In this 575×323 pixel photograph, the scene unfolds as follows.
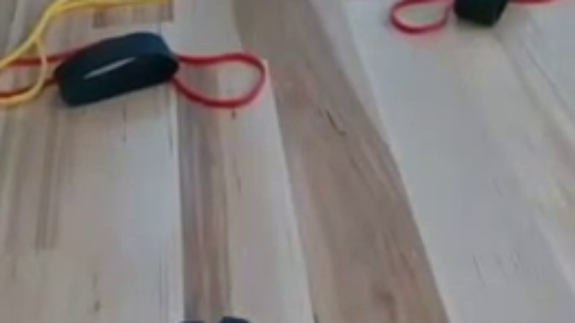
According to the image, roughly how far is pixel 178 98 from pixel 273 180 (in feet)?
0.227

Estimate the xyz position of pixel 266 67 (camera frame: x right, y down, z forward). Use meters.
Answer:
(-0.011, -0.044, 0.351)

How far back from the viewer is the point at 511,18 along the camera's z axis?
1.263ft

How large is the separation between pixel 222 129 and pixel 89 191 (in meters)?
0.065

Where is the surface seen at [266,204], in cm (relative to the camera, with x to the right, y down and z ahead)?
(-0.9, 1.7, 28.4)

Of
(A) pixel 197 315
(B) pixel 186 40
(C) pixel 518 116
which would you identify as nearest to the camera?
(A) pixel 197 315

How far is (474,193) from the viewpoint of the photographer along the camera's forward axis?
0.293 metres

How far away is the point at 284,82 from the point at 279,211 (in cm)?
8.2

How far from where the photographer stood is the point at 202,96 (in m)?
0.331

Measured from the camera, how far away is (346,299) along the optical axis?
25.2 cm

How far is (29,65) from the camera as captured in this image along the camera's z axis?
348 millimetres

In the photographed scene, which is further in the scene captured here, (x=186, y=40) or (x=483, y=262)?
(x=186, y=40)

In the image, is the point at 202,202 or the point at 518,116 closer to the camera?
the point at 202,202

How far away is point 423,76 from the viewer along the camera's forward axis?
0.350 metres

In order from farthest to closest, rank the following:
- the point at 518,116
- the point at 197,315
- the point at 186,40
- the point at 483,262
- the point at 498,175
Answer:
1. the point at 186,40
2. the point at 518,116
3. the point at 498,175
4. the point at 483,262
5. the point at 197,315

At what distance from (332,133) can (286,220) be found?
0.179 ft

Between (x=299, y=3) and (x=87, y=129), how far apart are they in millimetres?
141

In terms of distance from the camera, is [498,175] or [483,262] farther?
[498,175]

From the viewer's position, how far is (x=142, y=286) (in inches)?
9.87

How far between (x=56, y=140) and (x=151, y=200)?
5.9 centimetres

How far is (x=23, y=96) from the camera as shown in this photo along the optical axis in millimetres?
327

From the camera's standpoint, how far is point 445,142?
0.315m

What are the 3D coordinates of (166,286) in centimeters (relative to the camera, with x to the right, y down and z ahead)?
(-4.3, 4.4, 25.1)
